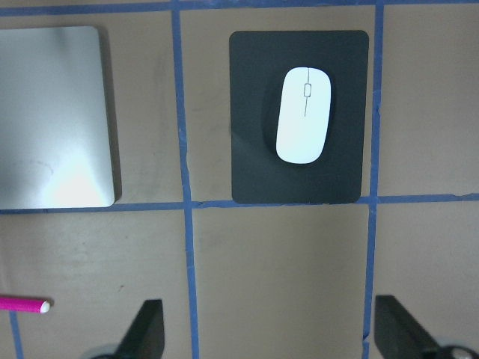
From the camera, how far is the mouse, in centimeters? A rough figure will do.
40 cm
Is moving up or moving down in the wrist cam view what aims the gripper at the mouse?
up
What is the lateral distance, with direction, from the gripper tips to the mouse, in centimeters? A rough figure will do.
right by 6 cm
